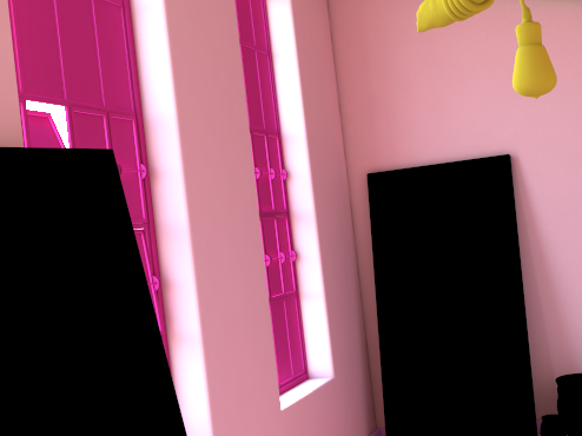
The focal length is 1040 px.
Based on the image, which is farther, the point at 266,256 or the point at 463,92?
the point at 463,92

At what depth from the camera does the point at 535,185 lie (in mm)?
8160

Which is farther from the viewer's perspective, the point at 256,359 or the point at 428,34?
the point at 428,34

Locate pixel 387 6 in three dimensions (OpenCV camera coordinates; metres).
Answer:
(0.78, -1.72, 8.49)

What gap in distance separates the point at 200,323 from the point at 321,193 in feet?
8.51

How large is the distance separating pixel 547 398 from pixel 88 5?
4933 millimetres

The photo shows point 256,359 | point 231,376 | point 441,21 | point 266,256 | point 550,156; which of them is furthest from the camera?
point 550,156

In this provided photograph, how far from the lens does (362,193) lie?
8.59m

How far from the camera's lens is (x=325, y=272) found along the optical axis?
25.2ft

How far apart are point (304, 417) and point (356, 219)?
224 cm

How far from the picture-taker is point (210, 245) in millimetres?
5641

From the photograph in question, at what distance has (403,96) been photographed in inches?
333

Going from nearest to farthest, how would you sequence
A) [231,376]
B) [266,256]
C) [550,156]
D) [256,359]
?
1. [231,376]
2. [256,359]
3. [266,256]
4. [550,156]

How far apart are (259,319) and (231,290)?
0.46 meters

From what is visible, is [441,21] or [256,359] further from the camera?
[256,359]

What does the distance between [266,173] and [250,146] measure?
84 cm

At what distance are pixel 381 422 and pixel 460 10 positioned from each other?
637cm

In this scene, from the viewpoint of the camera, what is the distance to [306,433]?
22.5 feet

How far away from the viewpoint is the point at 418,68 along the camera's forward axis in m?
8.42

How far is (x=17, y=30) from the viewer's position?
4.43 m

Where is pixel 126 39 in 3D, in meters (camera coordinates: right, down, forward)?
(-0.86, -0.93, 5.43)

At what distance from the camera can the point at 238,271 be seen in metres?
6.00

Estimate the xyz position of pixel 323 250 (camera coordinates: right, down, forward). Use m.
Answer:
(0.24, 0.24, 7.70)
